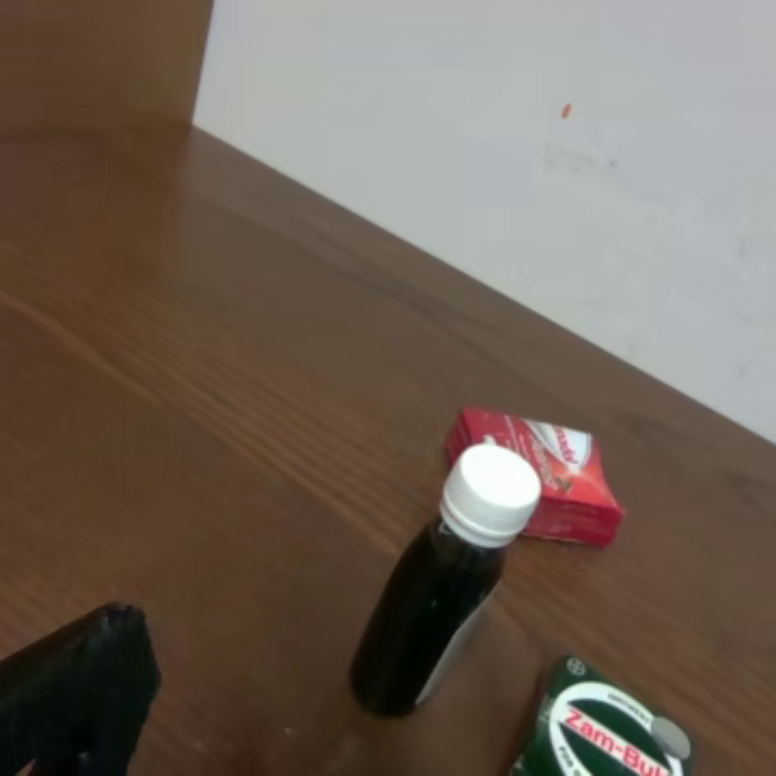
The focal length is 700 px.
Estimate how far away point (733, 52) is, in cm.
51.7
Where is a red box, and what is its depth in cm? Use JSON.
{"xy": [580, 514], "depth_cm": 37.5}
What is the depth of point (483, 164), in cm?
62.1
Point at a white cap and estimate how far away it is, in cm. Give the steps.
Pixel: (490, 499)
Edge pixels: (449, 476), (529, 516)
Apparent size = √((529 − 449)² + (516 − 476)²) = 89 px
Real size ≈ 2.9 cm
Depth = focal length × real size ÷ apparent size = 700 × 2.9 ÷ 89 = 22.8 cm
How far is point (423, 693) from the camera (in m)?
0.267
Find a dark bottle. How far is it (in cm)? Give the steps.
Pixel: (447, 574)
Edge pixels: (402, 558), (481, 604)
Apparent size = √((481 − 402)² + (604 − 558)²) = 91 px
Real size ≈ 3.1 cm
Depth = focal length × real size ÷ apparent size = 700 × 3.1 ÷ 91 = 23.8 cm
